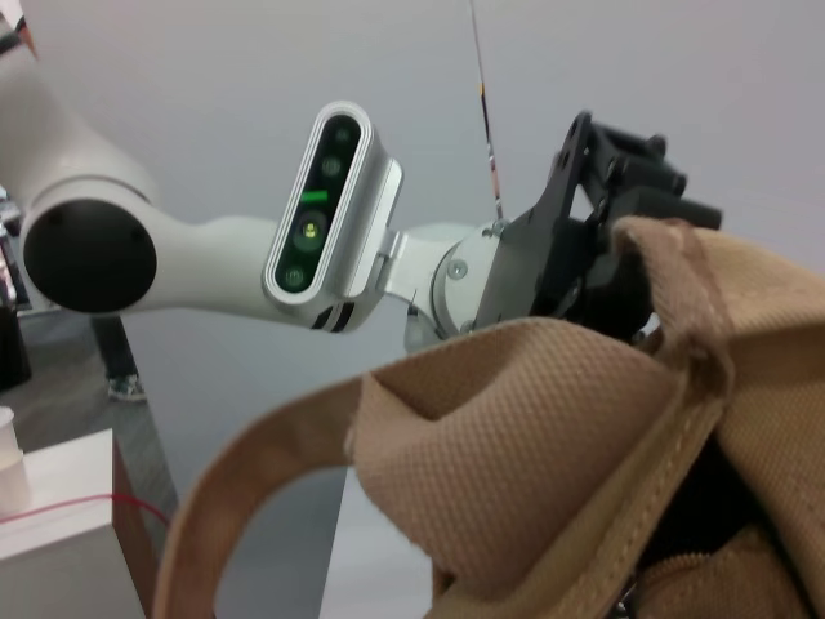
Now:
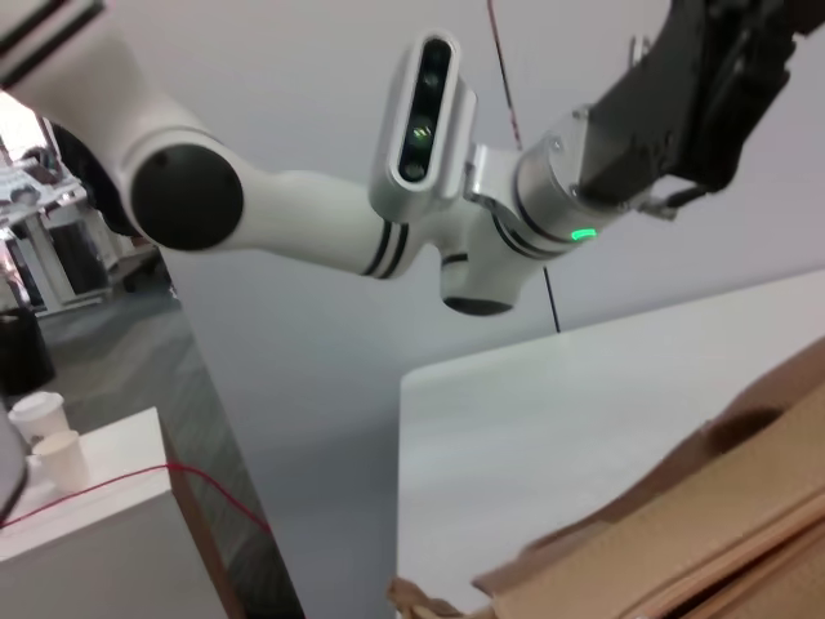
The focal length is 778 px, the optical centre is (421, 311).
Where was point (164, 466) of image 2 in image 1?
[109, 496]
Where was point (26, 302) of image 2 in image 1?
[11, 300]
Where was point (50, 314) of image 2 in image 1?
[36, 313]
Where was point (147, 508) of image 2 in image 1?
[83, 541]
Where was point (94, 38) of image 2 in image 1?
[8, 70]
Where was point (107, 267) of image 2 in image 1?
hidden
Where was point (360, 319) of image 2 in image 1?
[314, 373]
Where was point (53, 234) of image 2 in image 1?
hidden
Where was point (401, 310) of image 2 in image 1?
[358, 368]
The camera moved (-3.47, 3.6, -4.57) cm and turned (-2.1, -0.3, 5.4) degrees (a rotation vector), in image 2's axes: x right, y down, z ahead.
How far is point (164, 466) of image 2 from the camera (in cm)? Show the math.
In image 1: (109, 496)
Lens distortion: small
Without the rotation = (109, 496) rotated by (2.1, 0.3, -5.4) degrees = (134, 494)
Parallax in x = 134 − 164 = -30 px
Pixels from centre = 134 − 421 = -287 px
Depth = (focal length × move right − pixels from centre × move ahead) ÷ parallax = (778 × (-3.47) − (-287) × (-4.57)) ÷ (-30) = (-2699.66 − 1311.59) ÷ (-30) = -4011.25 ÷ (-30) = 133.7 cm
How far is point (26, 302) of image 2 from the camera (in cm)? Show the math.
In image 1: (11, 300)
Lens distortion: small
Without the rotation = (11, 300) rotated by (2.1, 0.3, -5.4) degrees = (16, 310)
Parallax in x = 16 − 26 = -10 px
Pixels from centre = 16 − 421 = -405 px
Depth = (focal length × move right − pixels from centre × move ahead) ÷ parallax = (778 × (-3.47) − (-405) × (-4.57)) ÷ (-10) = (-2699.66 − 1850.85) ÷ (-10) = -4550.51 ÷ (-10) = 455.1 cm
